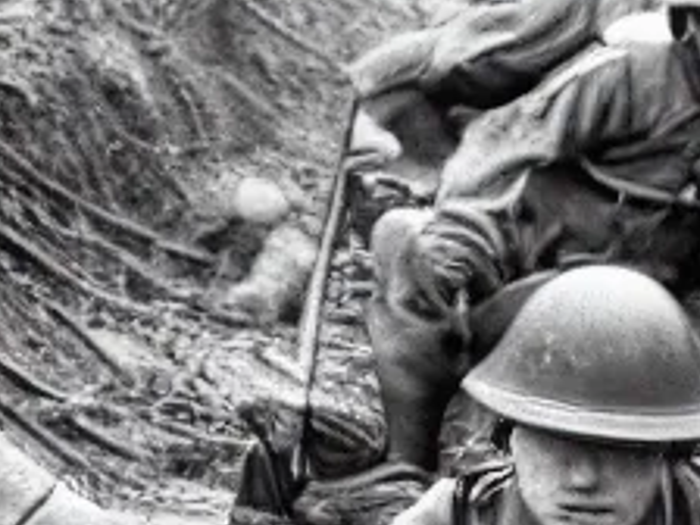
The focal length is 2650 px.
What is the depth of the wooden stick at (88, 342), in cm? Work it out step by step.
Edge pixels: (48, 302), (135, 381)
Physical size ≈ 37.2 cm
Size in pixels = √((135 - 48)² + (381 - 302)²) = 118 px
Distance = focal length · physical size / size in pixels = 2650 · 37.2 / 118 = 835.4 cm
